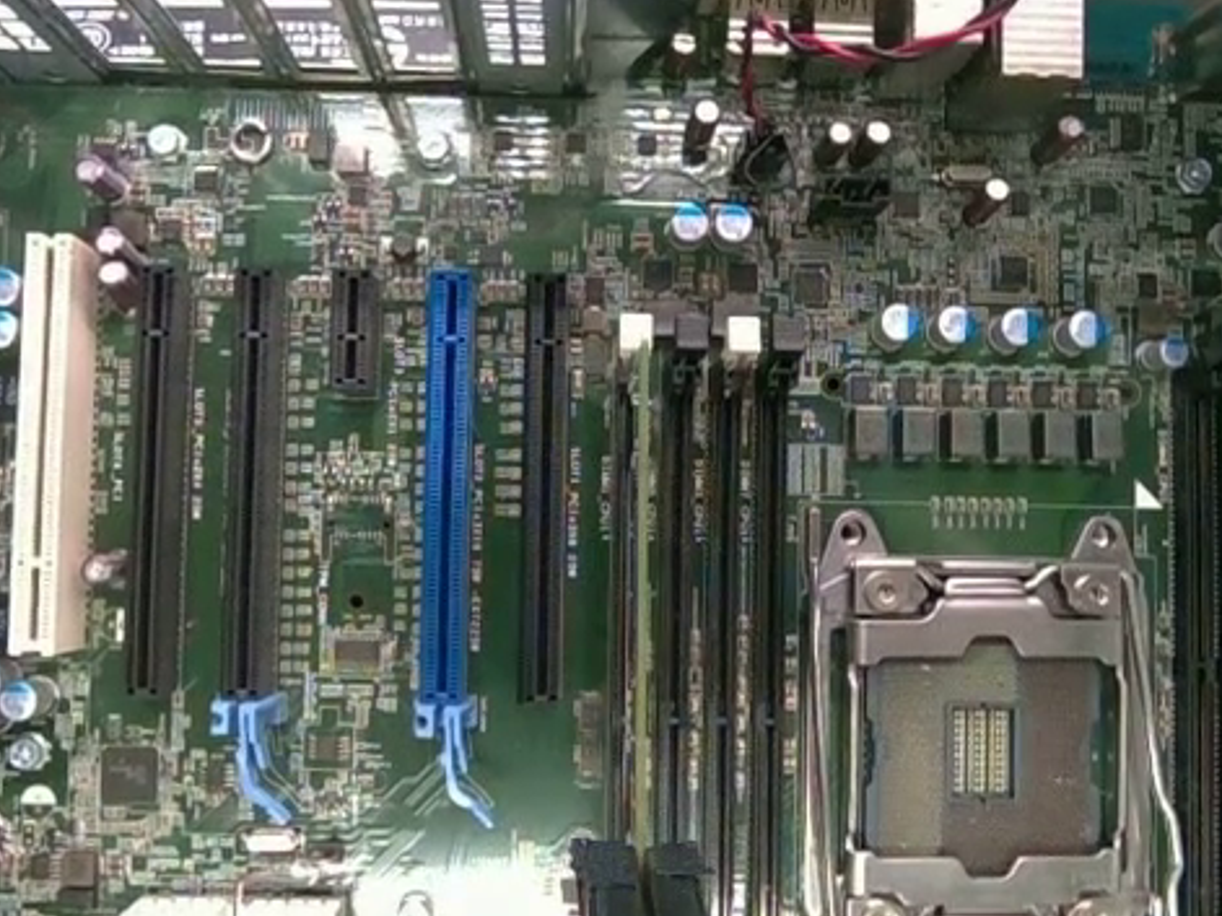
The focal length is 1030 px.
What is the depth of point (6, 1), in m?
0.190
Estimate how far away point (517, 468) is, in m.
0.222
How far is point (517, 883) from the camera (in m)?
0.218
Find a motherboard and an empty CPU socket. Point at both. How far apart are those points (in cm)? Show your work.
Motherboard: at (341, 533), depth ≈ 22.0 cm
Empty CPU socket: at (984, 727), depth ≈ 22.0 cm
Offset across the image ≈ 14.5 cm
Depth offset = 22.0 − 22.0 = 0.0 cm
Distance = √(offset across the image² + depth offset²) = √(14.5² + 0.0²) = 14.5 cm
